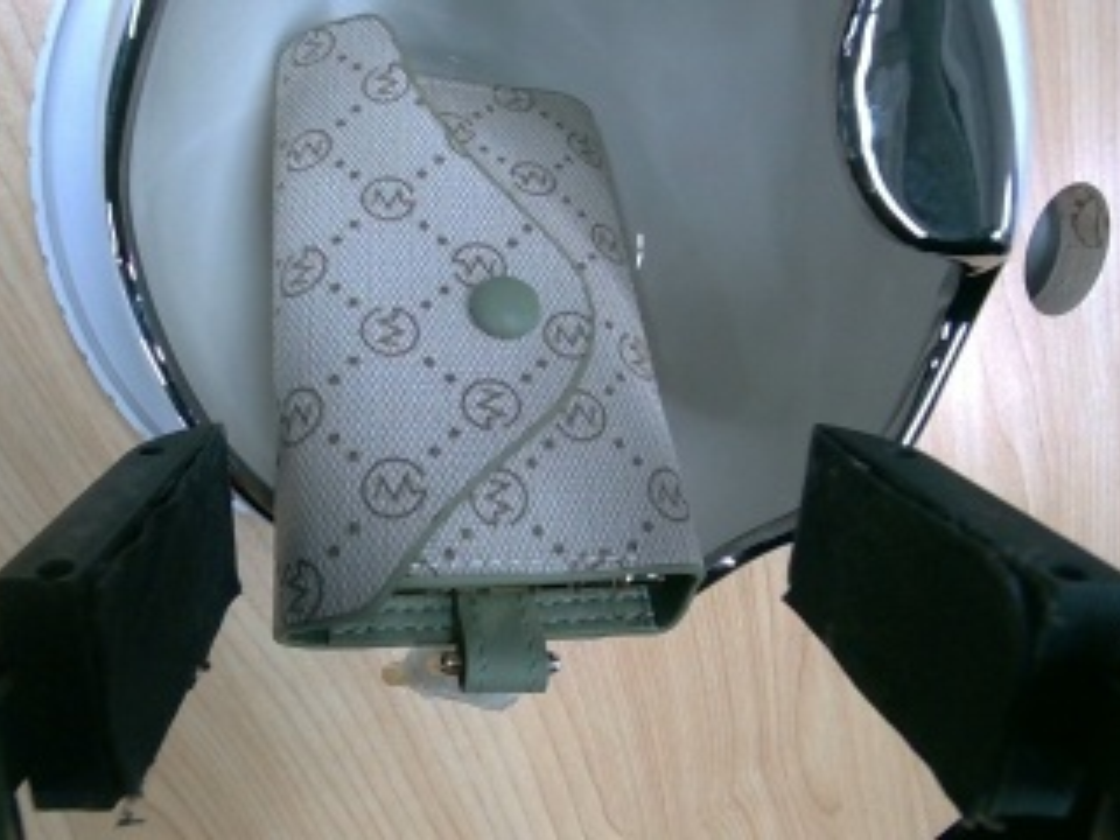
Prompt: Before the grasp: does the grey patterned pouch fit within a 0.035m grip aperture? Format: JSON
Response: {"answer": false}

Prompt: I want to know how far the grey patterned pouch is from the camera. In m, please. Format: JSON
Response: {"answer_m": 0.104}

